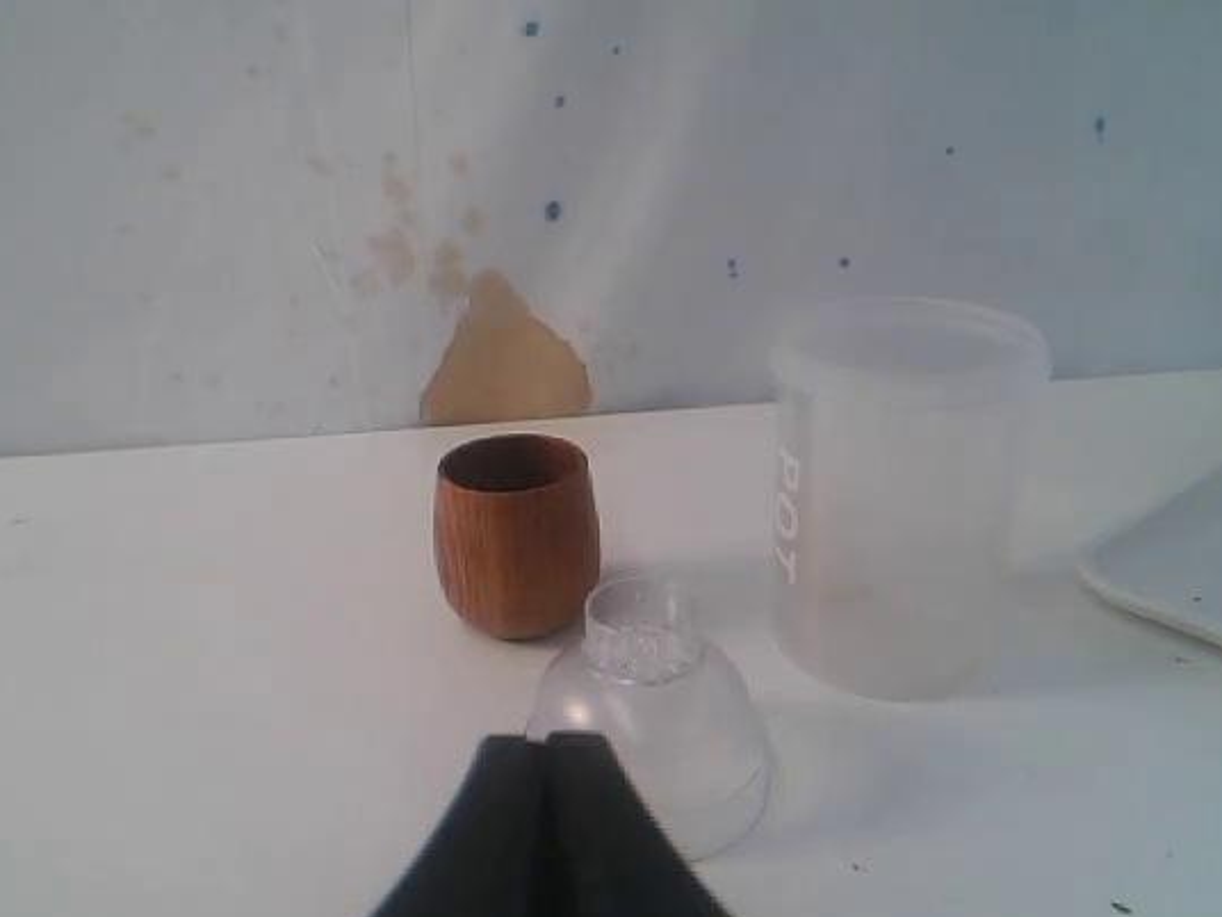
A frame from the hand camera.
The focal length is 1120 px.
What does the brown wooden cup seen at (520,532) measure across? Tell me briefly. Just about 2.9 inches.
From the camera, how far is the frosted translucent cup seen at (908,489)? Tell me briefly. Close to 16.3 inches.
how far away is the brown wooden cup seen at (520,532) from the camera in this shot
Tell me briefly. Approximately 18.6 inches.
